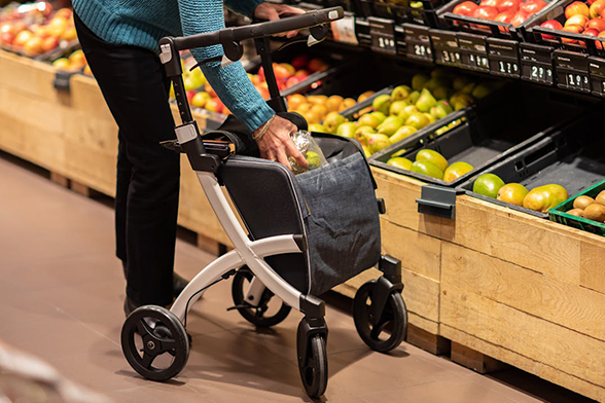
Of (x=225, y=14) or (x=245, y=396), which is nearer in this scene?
(x=245, y=396)

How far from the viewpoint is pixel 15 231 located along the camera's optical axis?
15.0ft

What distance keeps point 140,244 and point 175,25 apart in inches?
29.6

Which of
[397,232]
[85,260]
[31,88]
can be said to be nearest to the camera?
[397,232]

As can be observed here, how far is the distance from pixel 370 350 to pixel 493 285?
1.78 feet

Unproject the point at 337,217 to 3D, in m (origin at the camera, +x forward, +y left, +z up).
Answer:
(2.75, -0.11, -0.05)

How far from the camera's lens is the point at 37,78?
5.37 metres

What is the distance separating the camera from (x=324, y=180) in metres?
2.74

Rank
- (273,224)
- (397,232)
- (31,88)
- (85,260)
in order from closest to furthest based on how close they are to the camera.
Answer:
(273,224) → (397,232) → (85,260) → (31,88)

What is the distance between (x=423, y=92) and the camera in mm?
3892

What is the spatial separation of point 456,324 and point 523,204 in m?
0.48

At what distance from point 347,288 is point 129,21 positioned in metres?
1.32

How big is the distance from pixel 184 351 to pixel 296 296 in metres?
0.44

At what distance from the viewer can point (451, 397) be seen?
2943 millimetres

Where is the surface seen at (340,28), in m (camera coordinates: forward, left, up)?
(3.97, -0.16, 0.74)

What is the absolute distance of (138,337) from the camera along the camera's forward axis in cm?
340

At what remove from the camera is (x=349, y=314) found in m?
3.64

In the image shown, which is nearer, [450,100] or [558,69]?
[558,69]

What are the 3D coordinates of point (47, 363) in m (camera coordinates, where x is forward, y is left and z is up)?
(3.13, 0.86, -0.55)

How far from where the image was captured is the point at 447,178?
10.9ft

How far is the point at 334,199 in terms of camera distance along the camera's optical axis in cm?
275

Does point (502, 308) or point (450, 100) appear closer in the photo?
point (502, 308)

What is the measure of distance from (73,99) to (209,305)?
6.26 feet
